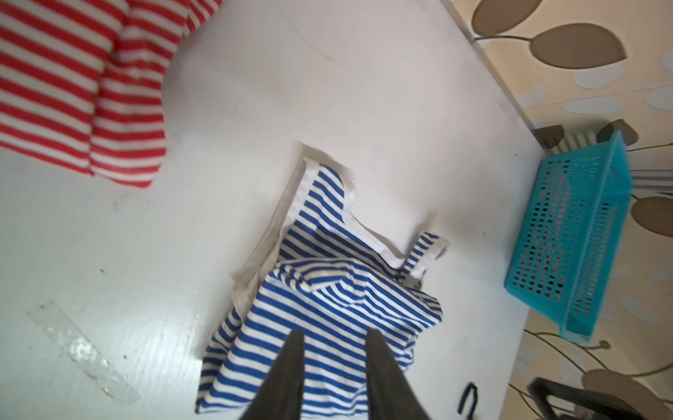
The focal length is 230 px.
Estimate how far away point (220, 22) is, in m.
0.174
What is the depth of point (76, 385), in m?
0.158
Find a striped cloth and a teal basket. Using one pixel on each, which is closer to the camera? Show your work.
Striped cloth: pixel (87, 54), depth ≈ 11.0 cm
Teal basket: pixel (578, 206), depth ≈ 41.7 cm
Depths: 11.0 < 41.7
Closer to the camera: striped cloth
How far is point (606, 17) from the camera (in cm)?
27.8
